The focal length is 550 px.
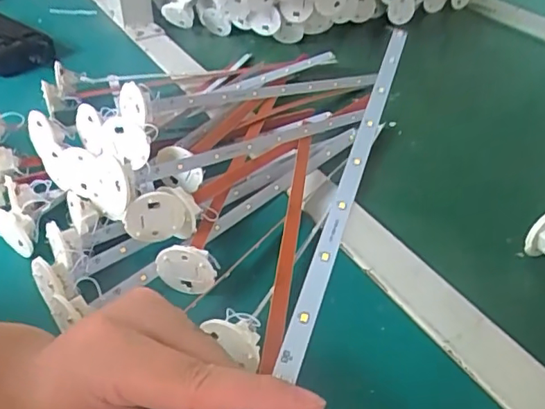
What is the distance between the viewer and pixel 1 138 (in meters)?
0.448

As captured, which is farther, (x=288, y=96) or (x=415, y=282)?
(x=288, y=96)

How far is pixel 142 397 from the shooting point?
0.618 ft

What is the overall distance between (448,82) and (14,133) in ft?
1.741

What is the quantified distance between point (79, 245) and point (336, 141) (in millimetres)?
244

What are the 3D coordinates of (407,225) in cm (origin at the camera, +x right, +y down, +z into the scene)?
(10.5, 1.6, 42.9)

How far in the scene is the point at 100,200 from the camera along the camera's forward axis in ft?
1.262

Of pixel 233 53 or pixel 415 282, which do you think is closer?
pixel 415 282

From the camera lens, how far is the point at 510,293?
0.400 metres

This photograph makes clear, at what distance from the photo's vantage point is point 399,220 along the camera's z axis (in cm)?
43.1

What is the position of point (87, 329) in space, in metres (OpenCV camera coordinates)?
(-0.068, 0.046, 0.201)

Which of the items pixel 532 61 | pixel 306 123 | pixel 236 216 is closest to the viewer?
pixel 236 216

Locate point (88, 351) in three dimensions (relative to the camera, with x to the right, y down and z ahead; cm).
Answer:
(-6.4, 5.1, 19.2)

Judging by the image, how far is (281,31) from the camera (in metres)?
0.690

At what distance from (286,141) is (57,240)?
0.206 m

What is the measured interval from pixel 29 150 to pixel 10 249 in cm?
8.8

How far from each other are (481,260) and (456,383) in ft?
0.430

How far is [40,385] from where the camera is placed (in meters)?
0.204

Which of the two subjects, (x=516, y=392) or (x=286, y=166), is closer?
(x=516, y=392)

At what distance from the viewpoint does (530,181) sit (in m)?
0.470

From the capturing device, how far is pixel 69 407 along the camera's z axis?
0.631 feet

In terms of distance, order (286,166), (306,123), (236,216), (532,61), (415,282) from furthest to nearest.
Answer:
1. (532,61)
2. (306,123)
3. (286,166)
4. (236,216)
5. (415,282)

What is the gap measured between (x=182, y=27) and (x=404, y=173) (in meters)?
0.377
